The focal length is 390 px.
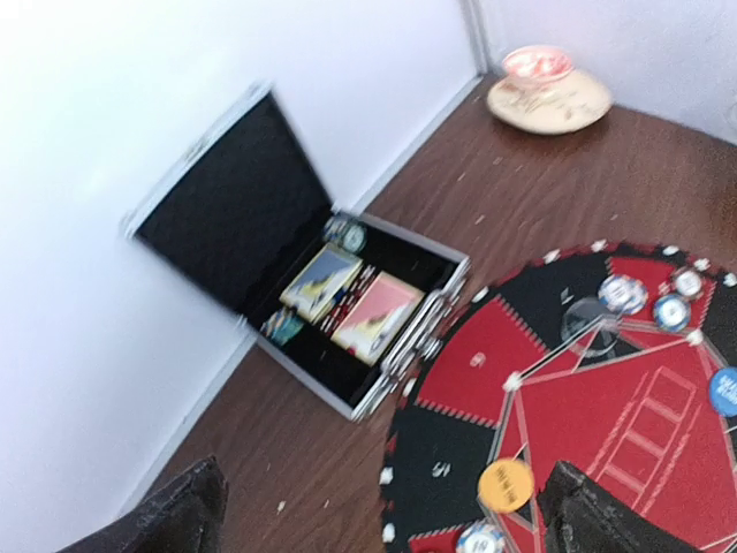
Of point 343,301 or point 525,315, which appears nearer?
point 525,315

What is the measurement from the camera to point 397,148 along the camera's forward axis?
591 mm

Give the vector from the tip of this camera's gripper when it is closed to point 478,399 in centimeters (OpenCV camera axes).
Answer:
(9.6, 5.6, 26.8)

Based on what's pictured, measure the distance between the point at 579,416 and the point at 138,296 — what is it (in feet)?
1.541

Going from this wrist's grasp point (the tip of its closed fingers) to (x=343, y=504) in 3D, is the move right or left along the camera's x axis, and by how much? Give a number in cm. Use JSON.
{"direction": "left", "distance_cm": 3.7}

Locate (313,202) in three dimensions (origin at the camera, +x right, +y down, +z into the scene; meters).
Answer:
(-0.084, -0.110, 0.483)

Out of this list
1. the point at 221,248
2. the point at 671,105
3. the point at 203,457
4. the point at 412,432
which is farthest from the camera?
the point at 671,105

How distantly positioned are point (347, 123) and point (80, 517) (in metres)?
0.689

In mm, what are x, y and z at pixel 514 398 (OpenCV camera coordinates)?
(130, 106, 349)

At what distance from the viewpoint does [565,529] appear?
7.8cm

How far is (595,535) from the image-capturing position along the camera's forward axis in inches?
2.49

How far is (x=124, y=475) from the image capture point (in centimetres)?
42.1

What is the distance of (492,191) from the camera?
1.617 ft

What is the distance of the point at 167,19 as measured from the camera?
273 mm

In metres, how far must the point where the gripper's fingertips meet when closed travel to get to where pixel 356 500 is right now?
0.300

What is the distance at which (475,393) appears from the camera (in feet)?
1.198

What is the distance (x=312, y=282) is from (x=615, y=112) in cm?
53.4

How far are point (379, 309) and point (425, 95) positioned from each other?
1.272ft

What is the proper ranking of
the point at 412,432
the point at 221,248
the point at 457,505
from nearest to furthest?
1. the point at 457,505
2. the point at 412,432
3. the point at 221,248

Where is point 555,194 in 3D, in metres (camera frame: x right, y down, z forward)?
(0.228, -0.121, 0.456)

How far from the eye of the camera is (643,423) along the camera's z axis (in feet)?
0.946

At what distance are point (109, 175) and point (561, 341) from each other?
47.7cm

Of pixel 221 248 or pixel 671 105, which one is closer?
pixel 221 248

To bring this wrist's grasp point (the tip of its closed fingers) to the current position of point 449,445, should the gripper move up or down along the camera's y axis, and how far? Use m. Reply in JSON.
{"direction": "down", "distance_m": 0.097}

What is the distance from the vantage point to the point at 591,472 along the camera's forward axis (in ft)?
0.937

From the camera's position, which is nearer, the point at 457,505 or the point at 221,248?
the point at 457,505

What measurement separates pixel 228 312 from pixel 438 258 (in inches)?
10.35
